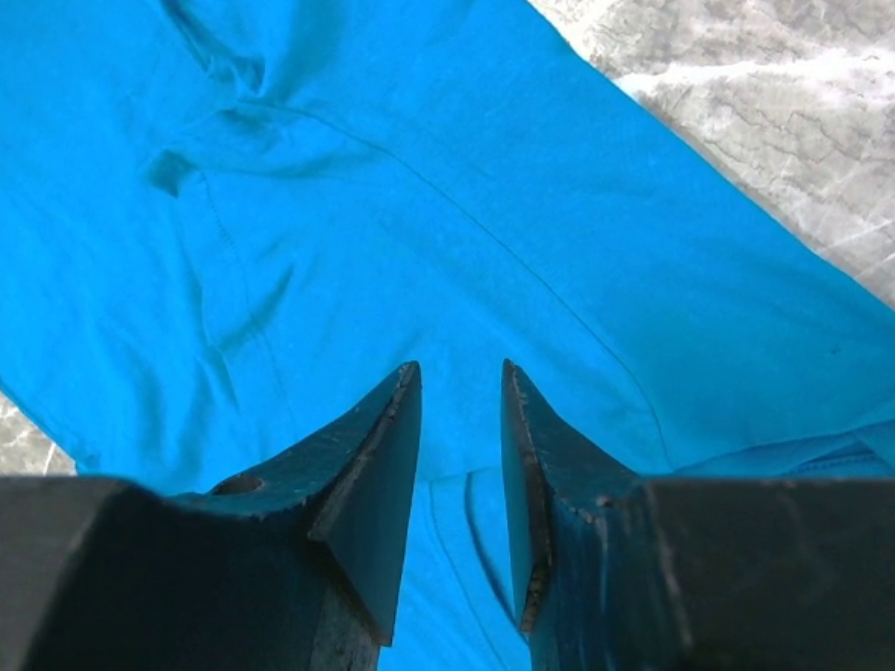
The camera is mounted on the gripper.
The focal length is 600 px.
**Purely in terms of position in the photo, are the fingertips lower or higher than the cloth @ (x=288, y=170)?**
lower

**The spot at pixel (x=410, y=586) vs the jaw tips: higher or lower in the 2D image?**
lower

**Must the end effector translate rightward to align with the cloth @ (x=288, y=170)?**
no

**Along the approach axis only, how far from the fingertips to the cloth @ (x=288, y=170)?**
0.114 m

